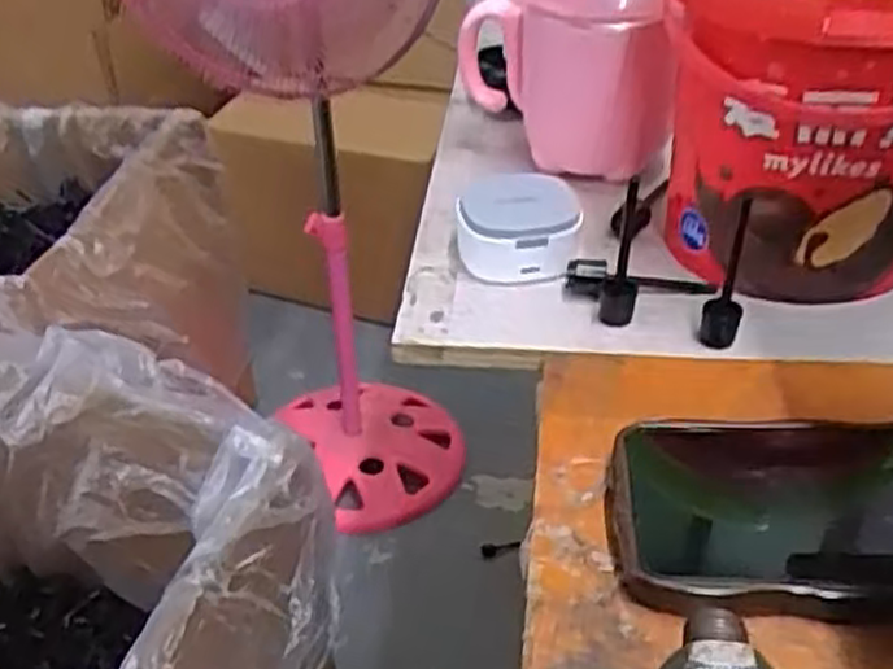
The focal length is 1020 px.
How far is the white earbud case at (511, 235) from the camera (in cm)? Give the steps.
Edges: (455, 225), (582, 225)
Real span ≈ 5.9 cm
Span in the image = 582 − 455 = 127 px
Distance from the camera = focal length × real span / span in the image = 1020 × 5.9 / 127 = 47.4 cm
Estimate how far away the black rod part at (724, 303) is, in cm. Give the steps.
Edges: (751, 196), (709, 349)
Real span ≈ 6.2 cm
Span in the image = √((751 − 709)² + (349 − 196)²) = 159 px
Distance from the camera = focal length × real span / span in the image = 1020 × 6.2 / 159 = 39.8 cm
